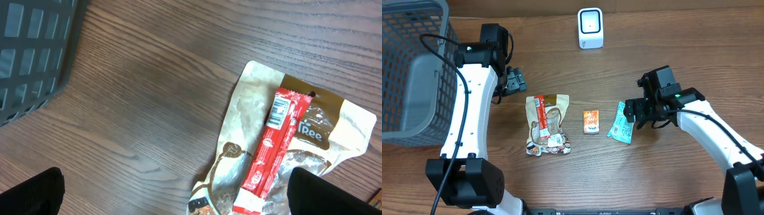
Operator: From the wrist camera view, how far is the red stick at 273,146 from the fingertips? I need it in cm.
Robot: 17.4 cm
